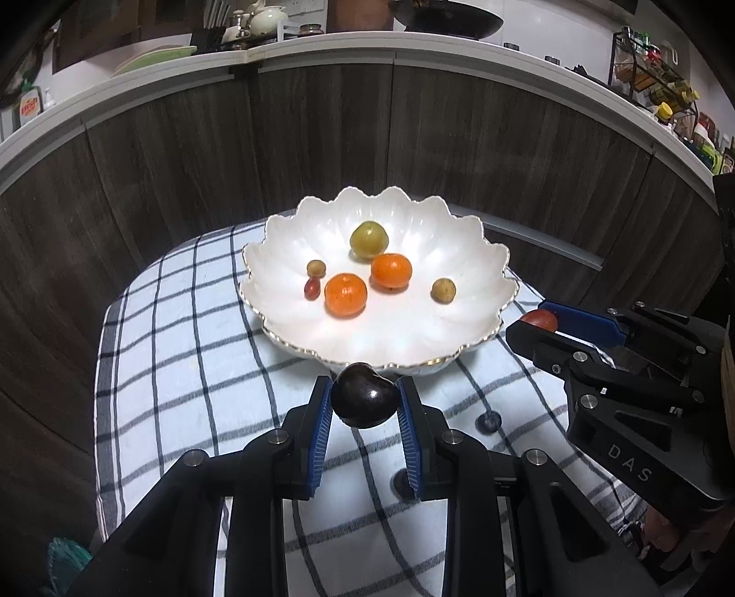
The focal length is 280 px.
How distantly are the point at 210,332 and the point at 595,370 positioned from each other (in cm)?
32.9

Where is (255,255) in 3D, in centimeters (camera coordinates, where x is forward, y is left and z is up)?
(28.3, 11.7, 6.1)

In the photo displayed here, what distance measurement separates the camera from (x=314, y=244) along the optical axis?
35.7cm

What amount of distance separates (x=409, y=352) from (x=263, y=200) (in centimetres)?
72.4

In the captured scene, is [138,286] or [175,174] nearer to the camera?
[138,286]

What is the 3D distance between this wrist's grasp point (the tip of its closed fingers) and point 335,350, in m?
0.133

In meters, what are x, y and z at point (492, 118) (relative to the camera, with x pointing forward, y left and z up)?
(0.419, -0.254, 0.383)

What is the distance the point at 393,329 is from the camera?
28.5 centimetres

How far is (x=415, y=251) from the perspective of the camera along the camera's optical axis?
0.370 m

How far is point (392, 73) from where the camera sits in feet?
1.380

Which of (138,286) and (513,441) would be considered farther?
(138,286)

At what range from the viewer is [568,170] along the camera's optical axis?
0.419m

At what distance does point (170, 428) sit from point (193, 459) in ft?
0.665

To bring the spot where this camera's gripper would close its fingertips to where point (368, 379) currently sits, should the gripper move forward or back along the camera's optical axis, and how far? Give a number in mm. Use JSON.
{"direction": "back", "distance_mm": 20}

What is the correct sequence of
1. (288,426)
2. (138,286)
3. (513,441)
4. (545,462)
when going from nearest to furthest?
(545,462), (288,426), (513,441), (138,286)

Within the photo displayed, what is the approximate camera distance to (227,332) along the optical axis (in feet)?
0.926

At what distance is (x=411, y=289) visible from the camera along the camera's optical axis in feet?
1.061

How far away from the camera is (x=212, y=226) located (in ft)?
2.039

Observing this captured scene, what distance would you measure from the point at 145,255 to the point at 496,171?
2.487 feet

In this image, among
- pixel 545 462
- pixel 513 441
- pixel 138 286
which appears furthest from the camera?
pixel 138 286

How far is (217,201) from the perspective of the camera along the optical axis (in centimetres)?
60.3

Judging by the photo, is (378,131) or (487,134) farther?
(378,131)

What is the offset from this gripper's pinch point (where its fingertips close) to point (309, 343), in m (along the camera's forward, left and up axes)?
(0.128, 0.050, 0.005)

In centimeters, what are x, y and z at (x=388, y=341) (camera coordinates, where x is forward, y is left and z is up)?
(27.6, -2.4, -2.9)

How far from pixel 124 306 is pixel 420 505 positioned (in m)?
0.431

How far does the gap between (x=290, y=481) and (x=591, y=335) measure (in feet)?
0.514

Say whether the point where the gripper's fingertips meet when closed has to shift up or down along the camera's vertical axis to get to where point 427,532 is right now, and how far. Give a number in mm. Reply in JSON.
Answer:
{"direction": "down", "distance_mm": 130}
